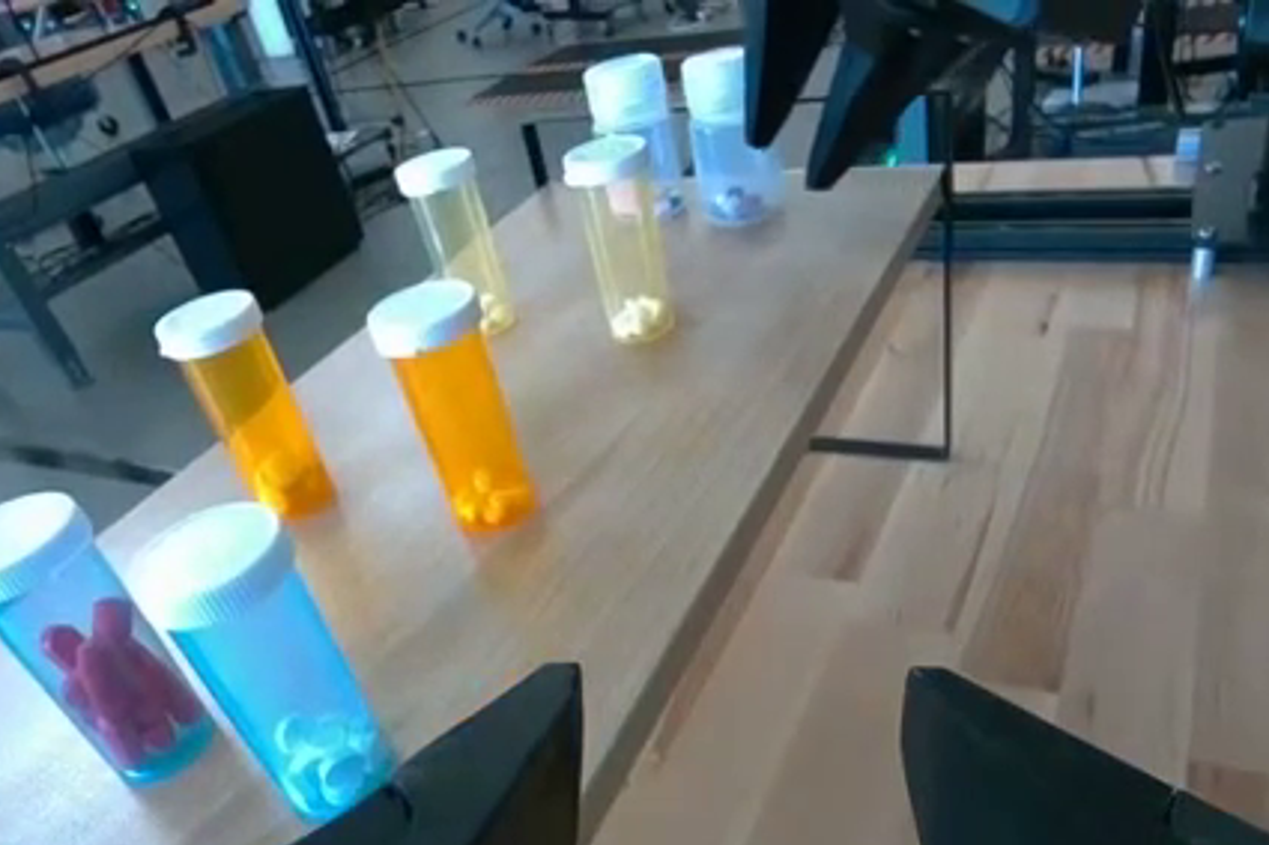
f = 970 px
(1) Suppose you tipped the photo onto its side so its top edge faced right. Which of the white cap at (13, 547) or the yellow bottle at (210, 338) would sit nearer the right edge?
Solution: The yellow bottle
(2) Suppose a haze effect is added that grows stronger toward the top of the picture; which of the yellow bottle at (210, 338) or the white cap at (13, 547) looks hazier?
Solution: The yellow bottle
